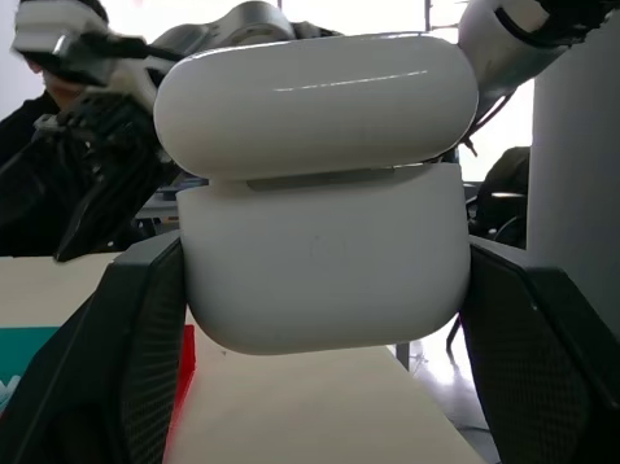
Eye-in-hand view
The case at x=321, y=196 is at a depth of nine centimetres.
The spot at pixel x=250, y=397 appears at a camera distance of thirty-six centimetres.
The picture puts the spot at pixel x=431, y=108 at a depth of eight centimetres.
